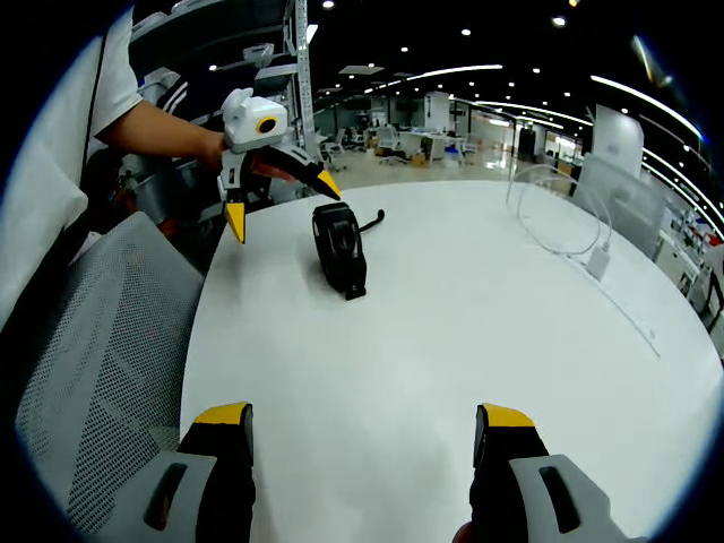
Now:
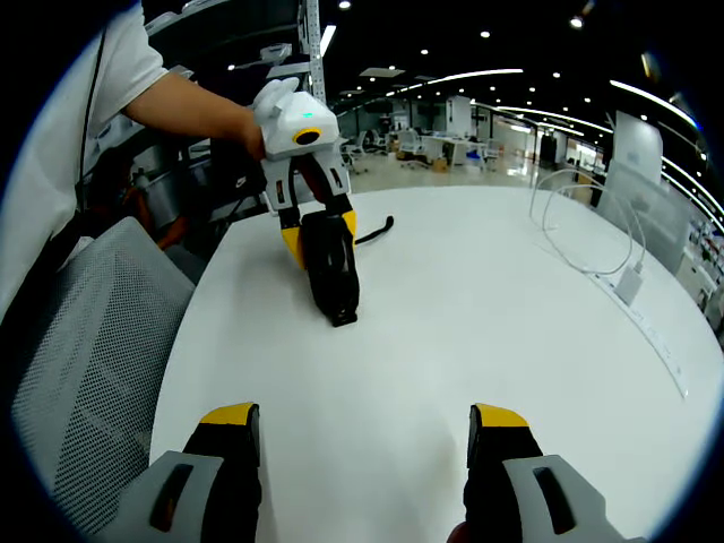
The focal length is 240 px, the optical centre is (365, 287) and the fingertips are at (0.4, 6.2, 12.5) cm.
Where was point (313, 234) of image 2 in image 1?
[325, 223]
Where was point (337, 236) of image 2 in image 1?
[348, 224]
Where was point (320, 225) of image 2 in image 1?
[331, 215]
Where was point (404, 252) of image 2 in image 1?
[392, 244]
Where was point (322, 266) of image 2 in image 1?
[337, 249]
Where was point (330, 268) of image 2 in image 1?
[344, 251]
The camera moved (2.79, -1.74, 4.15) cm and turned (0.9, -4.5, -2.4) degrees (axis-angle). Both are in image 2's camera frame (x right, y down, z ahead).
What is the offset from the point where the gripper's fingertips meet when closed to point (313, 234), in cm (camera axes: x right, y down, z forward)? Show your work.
In image 1: (325, 223)
Lens distortion: small
Without the rotation = (325, 223) rotated by (-0.9, 4.5, 2.4) degrees = (347, 226)
Disparity in x = 347 - 313 = 34 px
Pixels from centre = 347 - 365 = -18 px
Depth = (focal length · move right - pixels from centre · move ahead) / disparity = (240 · 2.79 - (-18) · 4.15) / 34 = (669.6 - (-74.7)) / 34 = 744.3 / 34 = 21.9 cm
Right of the camera ≈ -4.9 cm
Down from the camera ≈ -5.0 cm
Offset = (right, down, depth) - fingertips = (-4.9, -5.0, 21.9) - (0.4, 6.2, 12.5) = (-5.3, -11.2, 9.4) cm
Between the fingers? no
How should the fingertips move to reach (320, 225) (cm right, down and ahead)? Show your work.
In image 1: (331, 215)
Lens distortion: small
Without the rotation = (331, 215) rotated by (-0.9, 4.5, 2.4) degrees = (353, 219)
Disparity in x = 353 - 320 = 33 px
Pixels from centre = 353 - 365 = -12 px
Depth = (focal length · move right - pixels from centre · move ahead) / disparity = (240 · 2.79 - (-12) · 4.15) / 33 = (669.6 - (-49.8)) / 33 = 719.4 / 33 = 21.8 cm
Right of the camera ≈ -4.2 cm
Down from the camera ≈ -5.9 cm
Offset = (right, down, depth) - fingertips = (-4.2, -5.9, 21.8) - (0.4, 6.2, 12.5) = (-4.6, -12.1, 9.3) cm
Between the fingers? no
